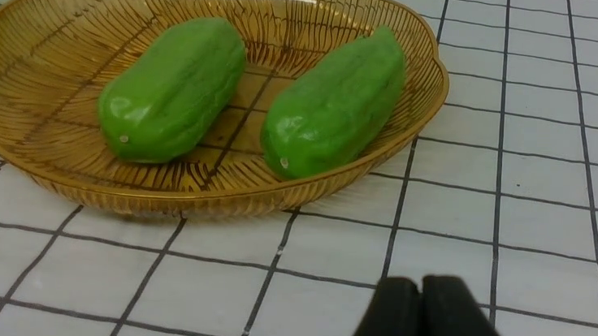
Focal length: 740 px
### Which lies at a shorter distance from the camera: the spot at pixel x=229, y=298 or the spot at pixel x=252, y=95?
spot at pixel x=229, y=298

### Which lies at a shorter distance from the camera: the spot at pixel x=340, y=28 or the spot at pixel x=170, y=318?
spot at pixel x=170, y=318

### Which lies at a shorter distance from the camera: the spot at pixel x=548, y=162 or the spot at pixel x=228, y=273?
spot at pixel x=228, y=273

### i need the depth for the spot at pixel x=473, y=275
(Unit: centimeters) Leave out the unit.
32.6

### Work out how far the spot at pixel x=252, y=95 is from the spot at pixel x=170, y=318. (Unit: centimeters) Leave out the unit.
17.0

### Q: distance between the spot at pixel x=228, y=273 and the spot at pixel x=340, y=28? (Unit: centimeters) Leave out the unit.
19.9

